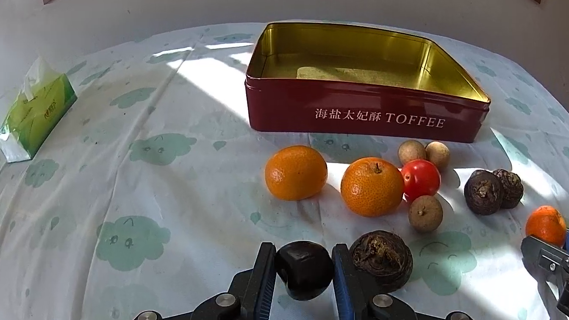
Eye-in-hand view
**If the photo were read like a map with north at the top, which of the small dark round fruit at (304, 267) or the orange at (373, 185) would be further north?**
the orange

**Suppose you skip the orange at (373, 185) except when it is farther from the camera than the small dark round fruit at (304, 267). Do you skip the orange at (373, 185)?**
no

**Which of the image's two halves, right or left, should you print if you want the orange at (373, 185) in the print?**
right

